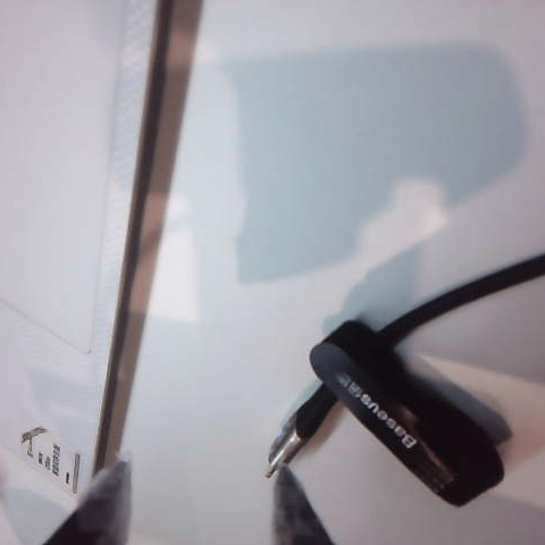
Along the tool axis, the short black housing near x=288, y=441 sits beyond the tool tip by three centimetres.
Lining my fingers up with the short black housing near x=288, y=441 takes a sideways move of two centimetres to the right.
